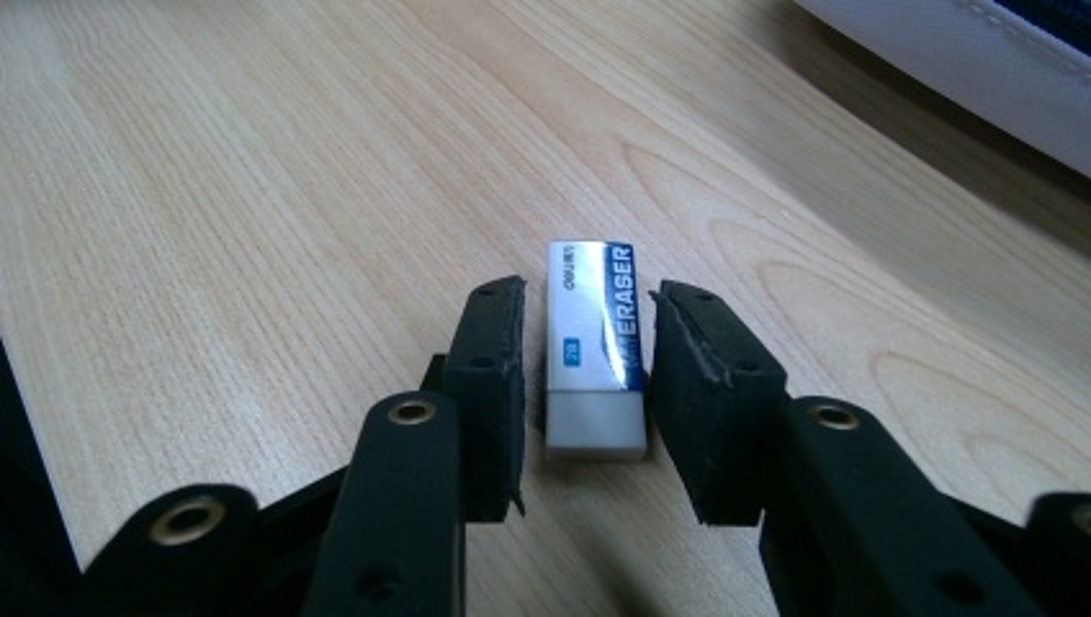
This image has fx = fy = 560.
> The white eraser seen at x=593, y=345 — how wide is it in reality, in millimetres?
15 millimetres
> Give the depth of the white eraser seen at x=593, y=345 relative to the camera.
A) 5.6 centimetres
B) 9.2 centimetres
B)
